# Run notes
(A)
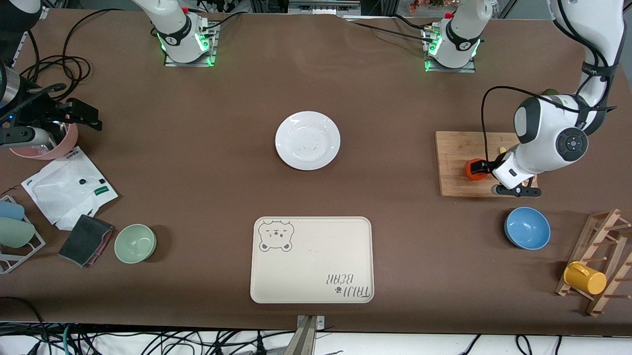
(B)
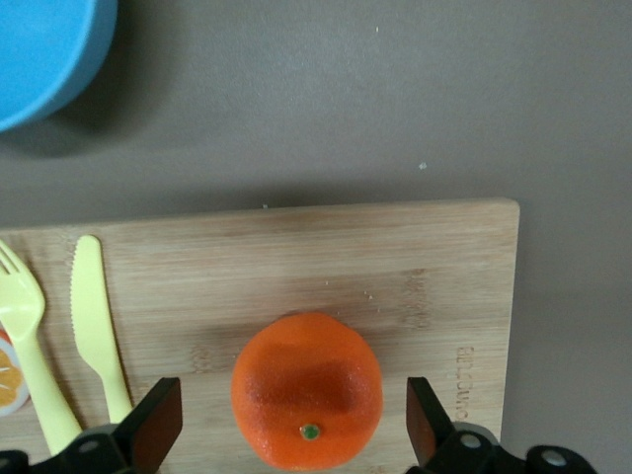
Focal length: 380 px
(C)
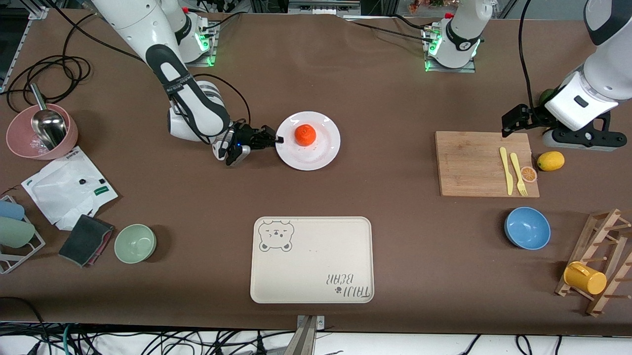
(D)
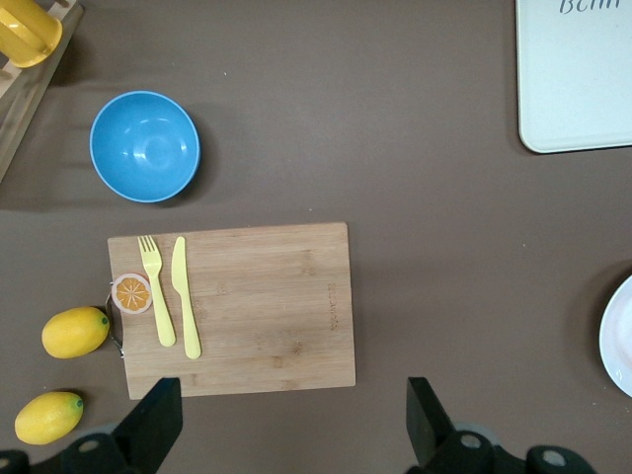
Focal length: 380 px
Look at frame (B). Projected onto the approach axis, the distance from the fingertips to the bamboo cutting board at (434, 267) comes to 48 mm.
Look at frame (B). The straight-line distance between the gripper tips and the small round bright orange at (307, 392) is 7 mm.
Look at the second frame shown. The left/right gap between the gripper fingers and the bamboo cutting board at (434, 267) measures 73 mm right.
